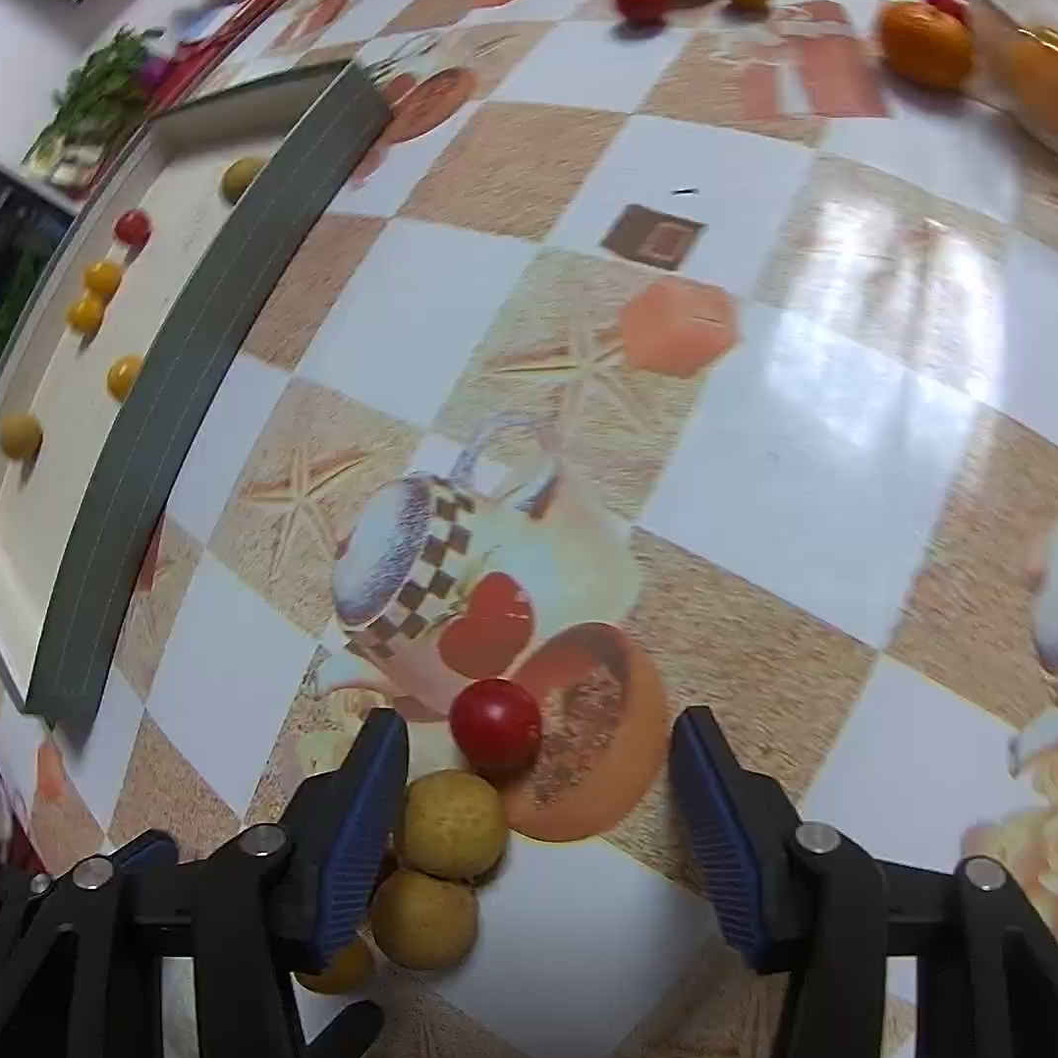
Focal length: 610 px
Question: For the small red tomato at 494,717, is its width over 44 millimeters?
(A) Yes (B) No
Answer: (B)

Question: The round tan fruit at 423,921 — depth?
(A) 115 millimeters (B) 170 millimeters (C) 78 millimeters
Answer: (A)

Question: Depth to the small red tomato at 494,717, please.
(A) 124 millimeters (B) 67 millimeters (C) 230 millimeters
Answer: (A)

